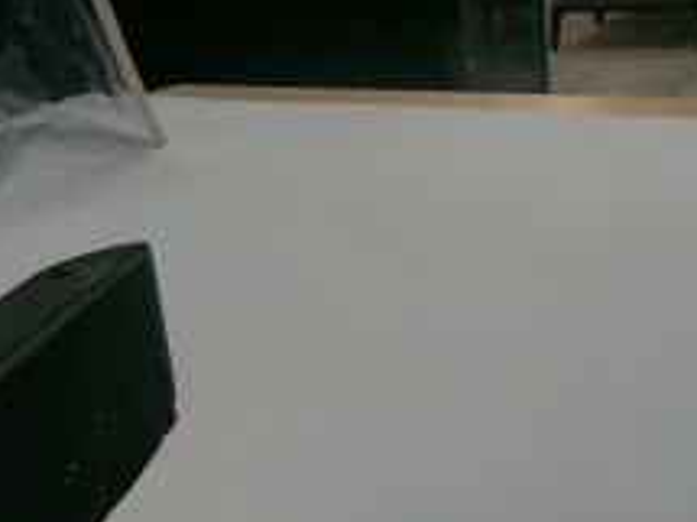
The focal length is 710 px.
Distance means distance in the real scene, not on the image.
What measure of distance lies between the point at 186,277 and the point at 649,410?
0.22m

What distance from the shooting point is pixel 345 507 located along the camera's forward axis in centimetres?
19.5

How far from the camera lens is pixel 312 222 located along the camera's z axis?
37.4cm

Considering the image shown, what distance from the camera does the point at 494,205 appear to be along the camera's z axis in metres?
0.35

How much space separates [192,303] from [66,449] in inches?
9.91

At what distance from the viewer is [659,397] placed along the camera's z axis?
7.95 inches

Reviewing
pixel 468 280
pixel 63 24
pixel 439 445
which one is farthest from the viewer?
pixel 63 24

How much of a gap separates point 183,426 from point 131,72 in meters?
0.36

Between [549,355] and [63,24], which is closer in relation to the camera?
[549,355]

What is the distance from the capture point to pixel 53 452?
2.80 inches

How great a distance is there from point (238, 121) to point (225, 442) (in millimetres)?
390

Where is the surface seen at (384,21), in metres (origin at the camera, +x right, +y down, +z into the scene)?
(0.088, -0.554, 1.648)

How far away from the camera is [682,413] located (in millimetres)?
194

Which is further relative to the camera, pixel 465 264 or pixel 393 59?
pixel 393 59

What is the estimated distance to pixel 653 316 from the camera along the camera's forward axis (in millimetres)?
239

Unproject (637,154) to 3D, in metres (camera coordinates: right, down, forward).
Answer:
(0.158, -0.059, 0.369)

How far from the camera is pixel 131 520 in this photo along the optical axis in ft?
0.69

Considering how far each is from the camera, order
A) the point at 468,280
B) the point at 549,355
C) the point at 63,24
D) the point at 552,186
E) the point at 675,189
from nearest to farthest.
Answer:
the point at 549,355, the point at 468,280, the point at 675,189, the point at 552,186, the point at 63,24

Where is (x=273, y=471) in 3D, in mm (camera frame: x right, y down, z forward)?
(-21, 63, 215)

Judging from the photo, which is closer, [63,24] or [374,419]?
[374,419]

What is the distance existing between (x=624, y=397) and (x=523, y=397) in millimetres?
31

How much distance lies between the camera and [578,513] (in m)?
0.17
